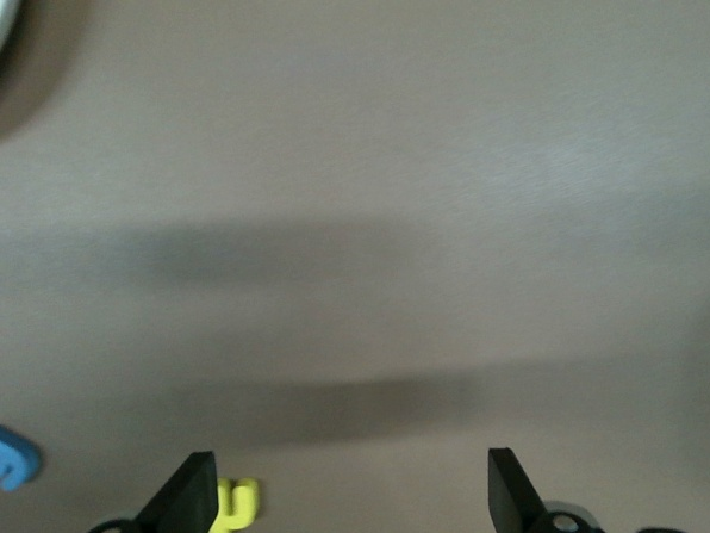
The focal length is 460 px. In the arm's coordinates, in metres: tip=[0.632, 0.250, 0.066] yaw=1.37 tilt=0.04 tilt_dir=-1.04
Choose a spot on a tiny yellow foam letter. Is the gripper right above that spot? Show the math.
Tiny yellow foam letter: pixel (240, 495)
Where the gripper would land: (365, 387)
Offset right in the image ~ -0.064 m
Offset up in the image ~ -0.055 m
Image right, in the arm's axes = (cos(yaw), sin(yaw)) = (cos(1.37), sin(1.37)) = (0.199, 0.980)
Image up, in the arm's axes = (-sin(yaw), cos(yaw)) = (-0.980, 0.199)
Move = offset right * image right + offset up * image up = -0.064 * (0.199, 0.980) + (-0.055) * (-0.980, 0.199) = (0.041, -0.074) m
Goal = tip + move = (0.632, 0.250) + (0.041, -0.074) = (0.673, 0.176) m
Length of the move = sqrt(0.041**2 + (-0.074)**2) = 0.085 m
Lined up (within 0.02 m)? 0.085 >= 0.02, so no
